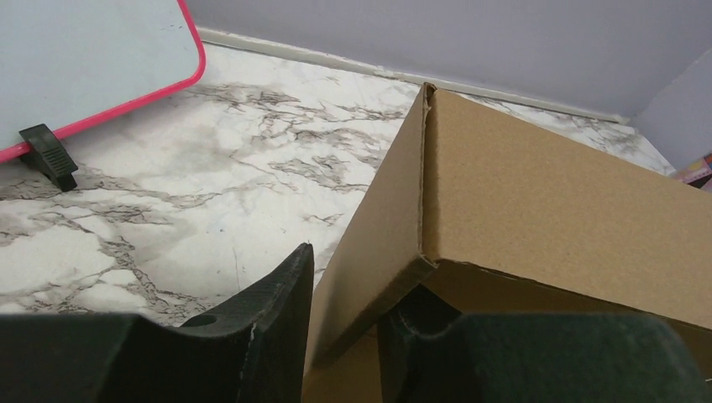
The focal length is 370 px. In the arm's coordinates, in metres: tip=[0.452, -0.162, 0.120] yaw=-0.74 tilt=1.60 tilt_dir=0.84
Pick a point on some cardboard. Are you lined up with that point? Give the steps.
Cardboard: pixel (552, 230)
Where the gripper would land if it went straight down: (341, 251)
Offset right in the image ≈ 0.034 m
Offset up in the image ≈ -0.031 m, after correcting for the viewing angle (in raw pixels, the point is above the landing spot)
Image right, in the arm's axes = (cos(yaw), sin(yaw)) = (cos(-0.74), sin(-0.74)) = (0.738, -0.674)
Image up, in the arm's axes = (-sin(yaw), cos(yaw)) = (0.674, 0.738)
Move = offset right × image right + offset up × image up = 0.034 × (0.738, -0.674) + (-0.031) × (0.674, 0.738) = (0.004, -0.046) m
Goal = tip + move = (0.452, -0.162) + (0.004, -0.046) = (0.456, -0.208) m
Distance to move = √(0.004² + (-0.046)²) = 0.046 m
Lined up (within 0.02 m)? 0.046 ≥ 0.02, so no
